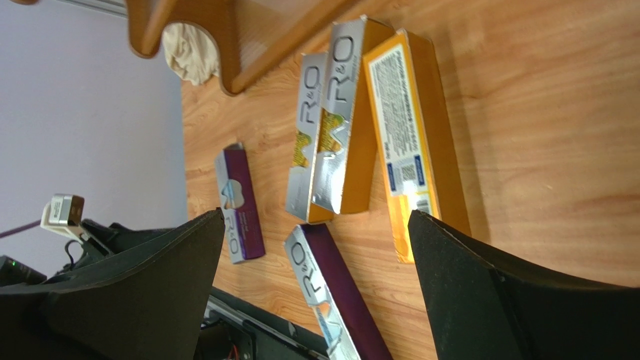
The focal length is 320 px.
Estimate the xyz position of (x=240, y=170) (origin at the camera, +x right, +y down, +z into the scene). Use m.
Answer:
(-0.126, -0.014, 0.542)

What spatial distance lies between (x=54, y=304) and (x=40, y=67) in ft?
2.989

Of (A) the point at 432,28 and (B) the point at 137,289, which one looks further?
(A) the point at 432,28

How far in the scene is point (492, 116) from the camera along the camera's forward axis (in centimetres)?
24.4

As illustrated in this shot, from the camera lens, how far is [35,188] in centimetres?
69.3

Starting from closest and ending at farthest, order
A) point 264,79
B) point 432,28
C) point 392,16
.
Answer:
point 432,28 → point 392,16 → point 264,79

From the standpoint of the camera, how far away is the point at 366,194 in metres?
0.338

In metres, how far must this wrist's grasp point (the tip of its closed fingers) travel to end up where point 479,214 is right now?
0.166

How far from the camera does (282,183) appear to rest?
0.473 metres

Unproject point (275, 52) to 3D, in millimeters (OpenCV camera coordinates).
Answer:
(-55, -172, 438)

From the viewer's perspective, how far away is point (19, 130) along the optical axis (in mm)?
683

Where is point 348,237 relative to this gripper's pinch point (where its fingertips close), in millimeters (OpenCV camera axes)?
(38, 50, 220)

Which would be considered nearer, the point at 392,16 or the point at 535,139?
the point at 535,139

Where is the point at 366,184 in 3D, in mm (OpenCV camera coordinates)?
(52, 6, 333)

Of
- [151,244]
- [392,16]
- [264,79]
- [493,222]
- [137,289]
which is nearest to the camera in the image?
[137,289]

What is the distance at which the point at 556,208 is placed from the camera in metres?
0.213

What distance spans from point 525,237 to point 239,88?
45.0 cm

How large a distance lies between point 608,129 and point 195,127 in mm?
738

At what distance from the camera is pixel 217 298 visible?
2.260 feet

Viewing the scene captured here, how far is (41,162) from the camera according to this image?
0.702 m

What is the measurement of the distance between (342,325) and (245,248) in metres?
0.227

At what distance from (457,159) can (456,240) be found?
0.185 m

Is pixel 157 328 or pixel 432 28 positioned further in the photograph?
pixel 432 28

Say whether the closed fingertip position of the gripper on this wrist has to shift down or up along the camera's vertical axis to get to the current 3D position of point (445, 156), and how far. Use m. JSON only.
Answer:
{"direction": "up", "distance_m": 0.035}

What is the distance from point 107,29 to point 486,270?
99.4 cm

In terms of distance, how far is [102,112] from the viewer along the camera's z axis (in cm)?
77.8

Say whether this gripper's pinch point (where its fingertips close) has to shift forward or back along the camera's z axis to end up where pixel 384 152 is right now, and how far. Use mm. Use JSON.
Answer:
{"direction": "forward", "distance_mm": 125}
